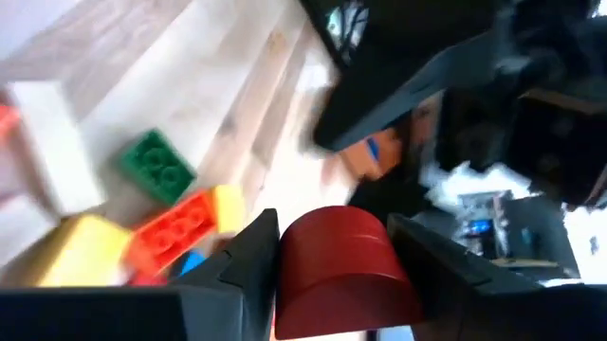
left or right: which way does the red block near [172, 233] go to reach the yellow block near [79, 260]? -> Left
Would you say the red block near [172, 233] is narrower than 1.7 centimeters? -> No
